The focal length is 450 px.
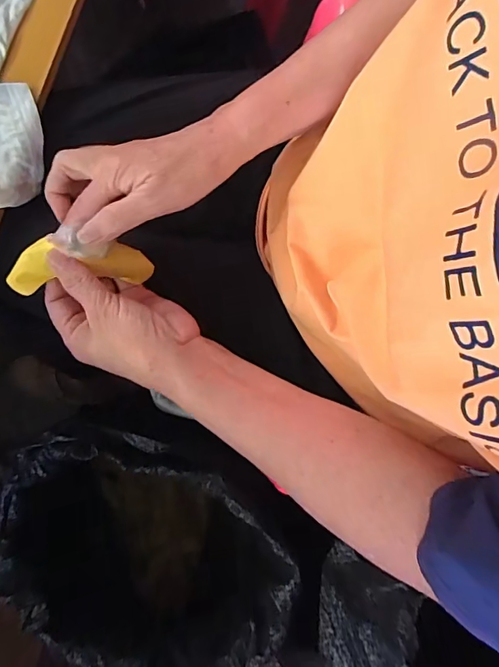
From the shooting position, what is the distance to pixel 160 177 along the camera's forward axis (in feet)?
0.923

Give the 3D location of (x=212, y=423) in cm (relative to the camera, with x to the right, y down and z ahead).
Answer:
(-2.6, 5.7, 30.5)

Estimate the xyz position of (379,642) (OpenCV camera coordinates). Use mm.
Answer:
(91, 221, 372)

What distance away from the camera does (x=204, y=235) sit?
45.4 cm

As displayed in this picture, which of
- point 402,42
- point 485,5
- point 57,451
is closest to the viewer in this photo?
point 485,5

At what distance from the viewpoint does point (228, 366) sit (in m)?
0.320

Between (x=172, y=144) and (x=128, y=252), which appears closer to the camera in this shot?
(x=172, y=144)

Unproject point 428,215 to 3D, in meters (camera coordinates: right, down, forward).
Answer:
(0.089, -0.060, 0.234)

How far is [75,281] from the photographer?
0.983 ft

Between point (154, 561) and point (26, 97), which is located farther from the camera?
point (154, 561)

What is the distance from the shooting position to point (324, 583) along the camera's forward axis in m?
0.432

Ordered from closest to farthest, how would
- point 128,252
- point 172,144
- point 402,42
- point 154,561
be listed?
1. point 402,42
2. point 172,144
3. point 128,252
4. point 154,561

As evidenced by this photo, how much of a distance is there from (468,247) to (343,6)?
33.7 cm

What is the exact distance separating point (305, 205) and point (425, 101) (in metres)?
0.108

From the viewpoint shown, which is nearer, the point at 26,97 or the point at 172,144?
the point at 172,144

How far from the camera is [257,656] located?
42.7cm

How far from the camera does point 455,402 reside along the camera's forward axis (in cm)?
23.0

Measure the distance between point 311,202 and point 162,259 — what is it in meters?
0.176

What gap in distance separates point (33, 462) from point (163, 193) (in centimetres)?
34.8

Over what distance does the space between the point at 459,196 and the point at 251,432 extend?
0.182 meters

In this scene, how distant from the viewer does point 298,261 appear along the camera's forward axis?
329mm

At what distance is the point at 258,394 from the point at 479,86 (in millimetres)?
208

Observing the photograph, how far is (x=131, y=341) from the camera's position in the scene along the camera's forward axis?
0.296 m
